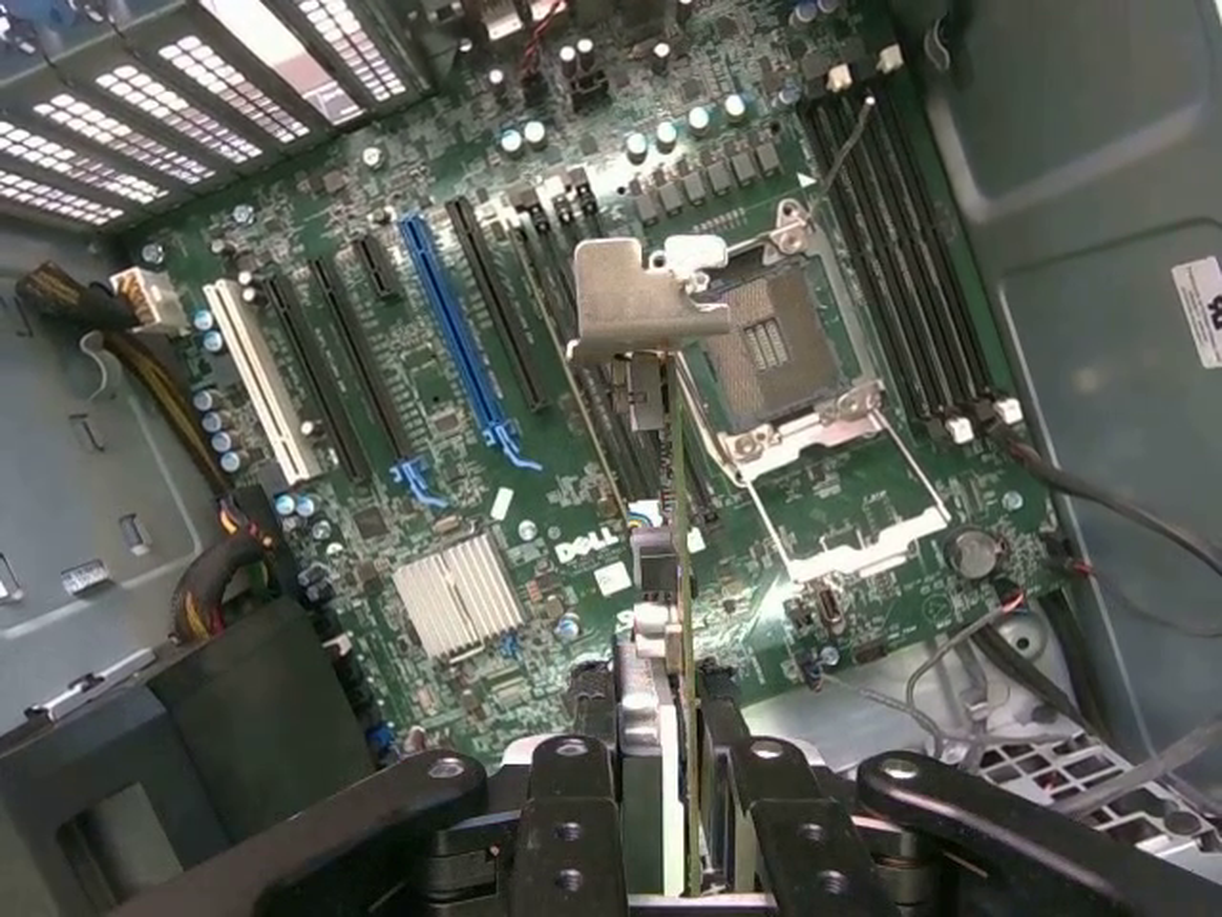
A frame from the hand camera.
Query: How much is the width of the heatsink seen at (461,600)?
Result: 4.6 centimetres
